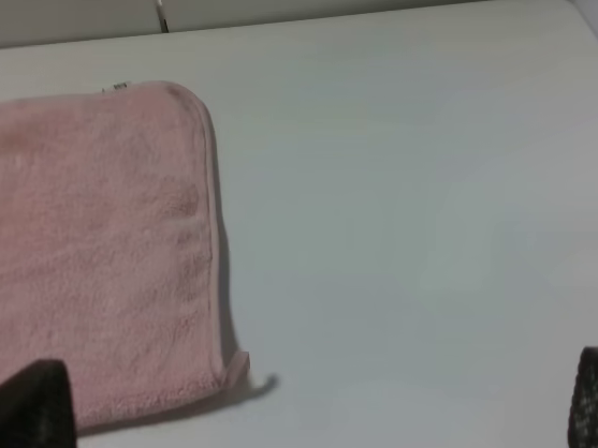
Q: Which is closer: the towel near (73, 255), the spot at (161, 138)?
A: the towel near (73, 255)
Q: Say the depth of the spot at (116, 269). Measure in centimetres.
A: 44.3 centimetres
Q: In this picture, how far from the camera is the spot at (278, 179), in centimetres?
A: 50.5 centimetres
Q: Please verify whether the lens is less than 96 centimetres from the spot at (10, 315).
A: yes
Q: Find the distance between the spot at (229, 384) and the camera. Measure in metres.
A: 0.379 metres
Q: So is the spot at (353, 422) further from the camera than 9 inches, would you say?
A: yes
